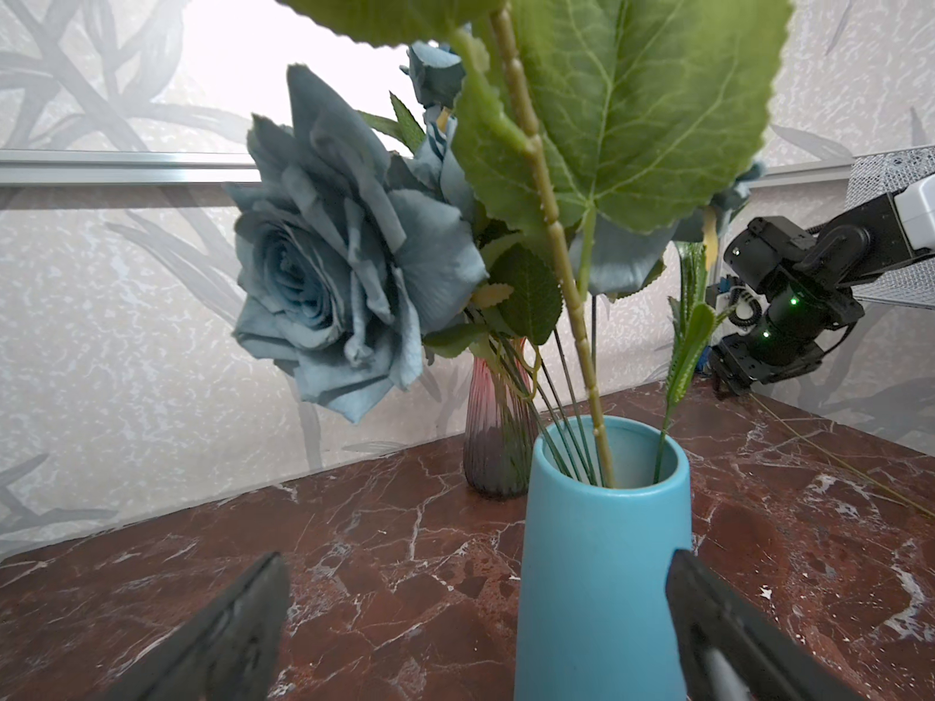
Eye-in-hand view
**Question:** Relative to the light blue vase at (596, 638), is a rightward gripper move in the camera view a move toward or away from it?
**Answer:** toward

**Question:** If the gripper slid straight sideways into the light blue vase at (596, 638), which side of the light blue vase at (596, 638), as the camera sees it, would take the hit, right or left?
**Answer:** left

